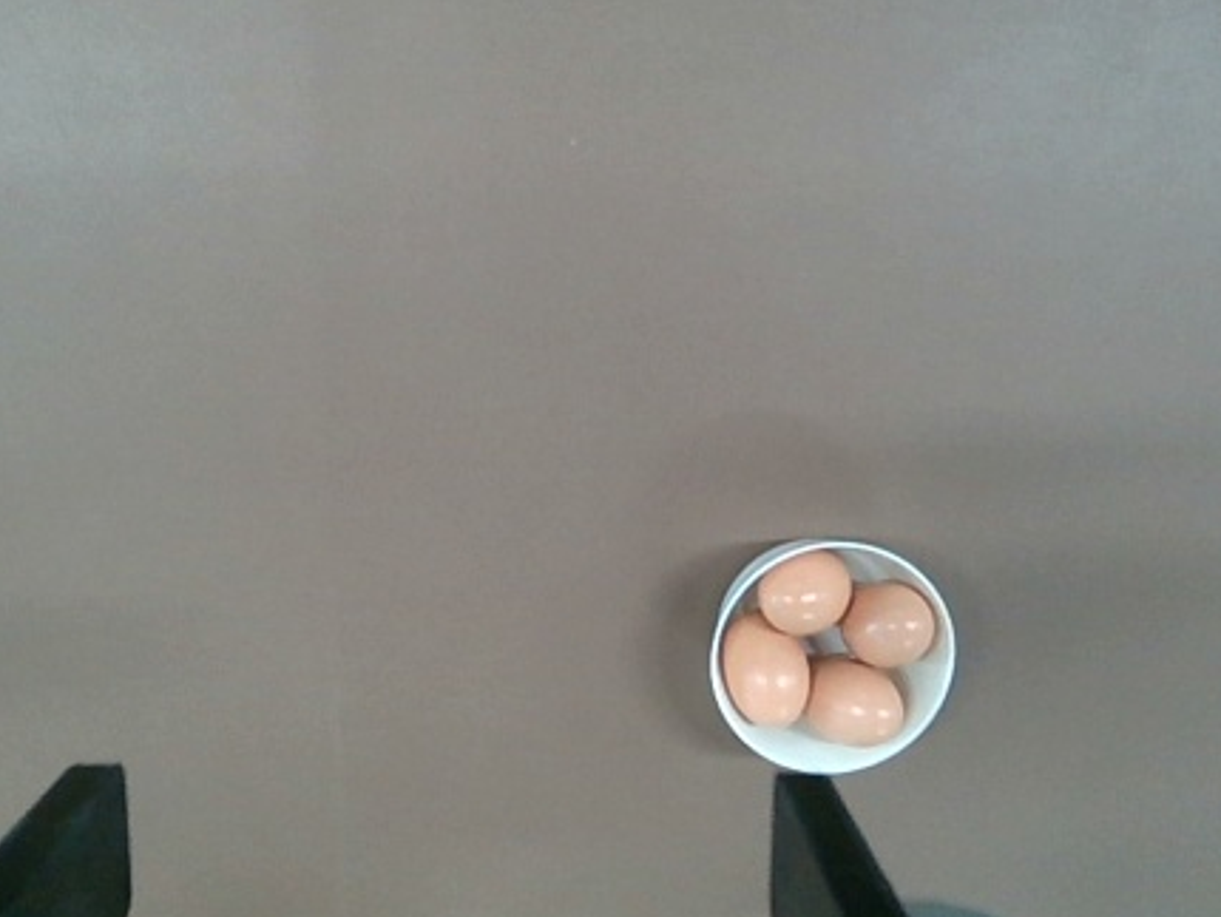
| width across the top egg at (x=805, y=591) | 2 inches |
